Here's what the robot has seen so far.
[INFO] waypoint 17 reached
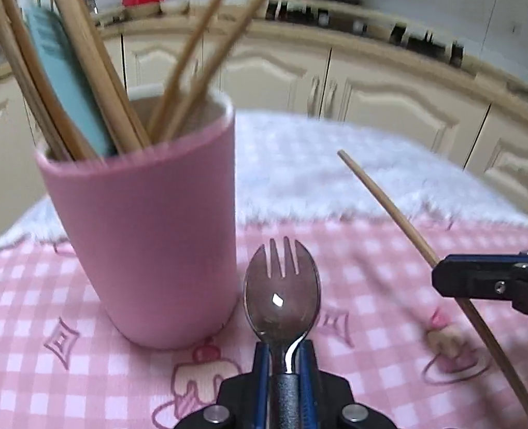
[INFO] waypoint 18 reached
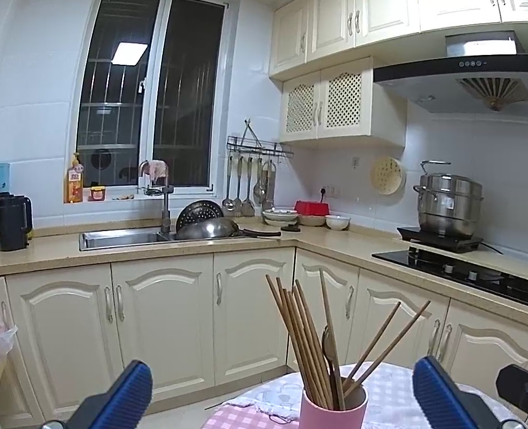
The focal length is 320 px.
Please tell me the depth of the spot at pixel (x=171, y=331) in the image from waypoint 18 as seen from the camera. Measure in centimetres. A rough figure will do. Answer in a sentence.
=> In camera coordinates, the spot at pixel (x=171, y=331) in the image from waypoint 18 has a depth of 123 centimeters.
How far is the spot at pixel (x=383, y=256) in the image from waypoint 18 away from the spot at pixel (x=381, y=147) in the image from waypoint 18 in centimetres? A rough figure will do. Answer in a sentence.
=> Measured point to point, the spot at pixel (x=383, y=256) in the image from waypoint 18 and the spot at pixel (x=381, y=147) in the image from waypoint 18 are 78 centimeters apart.
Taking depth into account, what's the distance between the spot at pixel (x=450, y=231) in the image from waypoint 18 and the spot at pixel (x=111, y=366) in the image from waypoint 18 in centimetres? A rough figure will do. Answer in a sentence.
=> The spot at pixel (x=450, y=231) in the image from waypoint 18 and the spot at pixel (x=111, y=366) in the image from waypoint 18 sit about 148 centimeters from each other.
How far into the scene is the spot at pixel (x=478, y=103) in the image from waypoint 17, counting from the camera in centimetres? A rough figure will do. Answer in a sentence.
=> The camera is separated from the spot at pixel (x=478, y=103) in the image from waypoint 17 by 59 centimeters.
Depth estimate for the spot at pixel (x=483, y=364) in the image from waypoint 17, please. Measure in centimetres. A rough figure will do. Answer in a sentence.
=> From the look of it, the spot at pixel (x=483, y=364) in the image from waypoint 17 is 15 centimeters from the camera.
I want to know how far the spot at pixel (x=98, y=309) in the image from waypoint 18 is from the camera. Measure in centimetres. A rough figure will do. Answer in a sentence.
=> The spot at pixel (x=98, y=309) in the image from waypoint 18 appears at a camera distance of 105 centimeters.
